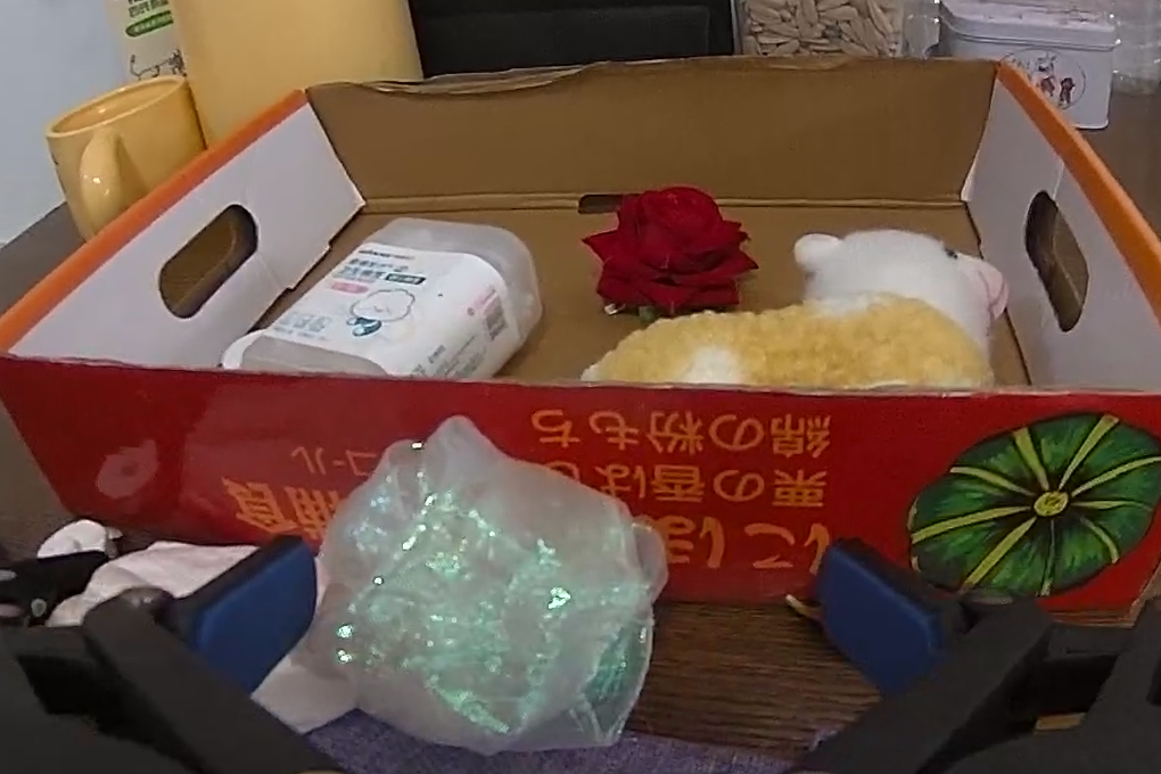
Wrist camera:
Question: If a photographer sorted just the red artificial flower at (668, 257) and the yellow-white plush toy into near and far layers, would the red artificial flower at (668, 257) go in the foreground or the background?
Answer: The background

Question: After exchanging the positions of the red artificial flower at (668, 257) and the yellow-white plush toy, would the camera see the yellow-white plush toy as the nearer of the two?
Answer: No

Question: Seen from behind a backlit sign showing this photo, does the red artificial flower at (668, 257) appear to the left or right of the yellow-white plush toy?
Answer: Right

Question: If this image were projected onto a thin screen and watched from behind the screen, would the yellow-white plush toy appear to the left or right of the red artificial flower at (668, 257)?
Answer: Left

